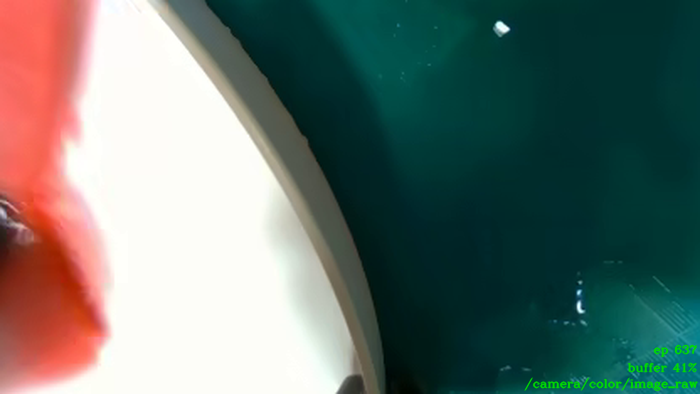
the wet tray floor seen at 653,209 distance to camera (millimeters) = 70
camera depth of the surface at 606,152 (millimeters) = 69
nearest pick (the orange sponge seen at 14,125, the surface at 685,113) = surface at 685,113
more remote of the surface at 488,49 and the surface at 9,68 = surface at 9,68
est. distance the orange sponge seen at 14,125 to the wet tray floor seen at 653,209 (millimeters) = 107
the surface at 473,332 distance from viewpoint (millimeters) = 88
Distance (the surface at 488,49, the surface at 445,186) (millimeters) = 20
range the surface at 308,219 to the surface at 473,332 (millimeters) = 33
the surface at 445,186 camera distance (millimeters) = 79
